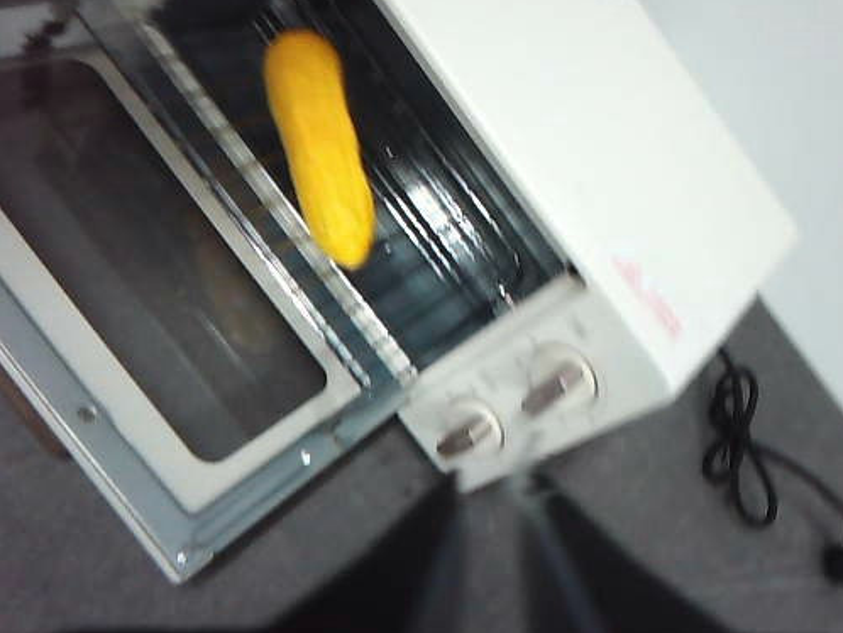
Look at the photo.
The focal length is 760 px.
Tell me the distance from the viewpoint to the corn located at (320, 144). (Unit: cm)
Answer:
39.3cm
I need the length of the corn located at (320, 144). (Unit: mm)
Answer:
129mm
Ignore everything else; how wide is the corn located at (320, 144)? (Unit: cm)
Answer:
3.8cm
